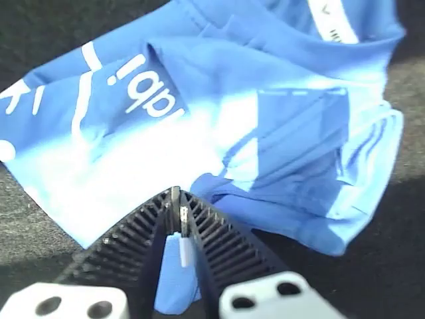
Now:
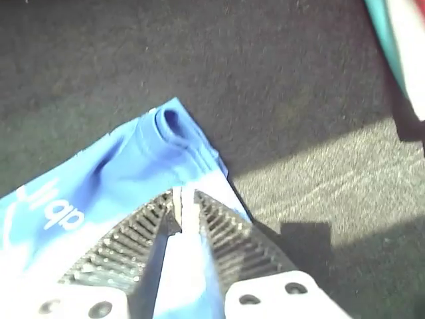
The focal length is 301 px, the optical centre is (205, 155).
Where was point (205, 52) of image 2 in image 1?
out of view
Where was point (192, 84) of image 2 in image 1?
out of view
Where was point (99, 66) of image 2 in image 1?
out of view
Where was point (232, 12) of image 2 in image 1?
out of view
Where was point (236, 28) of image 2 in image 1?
out of view
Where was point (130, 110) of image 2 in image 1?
out of view
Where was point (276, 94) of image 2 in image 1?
out of view
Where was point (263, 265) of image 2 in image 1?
on the gripper
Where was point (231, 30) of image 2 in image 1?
out of view
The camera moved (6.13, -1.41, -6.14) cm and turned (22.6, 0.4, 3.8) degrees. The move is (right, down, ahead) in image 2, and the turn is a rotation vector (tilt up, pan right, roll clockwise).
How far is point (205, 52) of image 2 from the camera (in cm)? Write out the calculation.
Match in image 1: out of view, so can't triangulate
Estimated depth ≈ 19.3 cm
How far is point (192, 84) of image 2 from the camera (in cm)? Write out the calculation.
Match in image 1: out of view, so can't triangulate
Estimated depth ≈ 19.4 cm
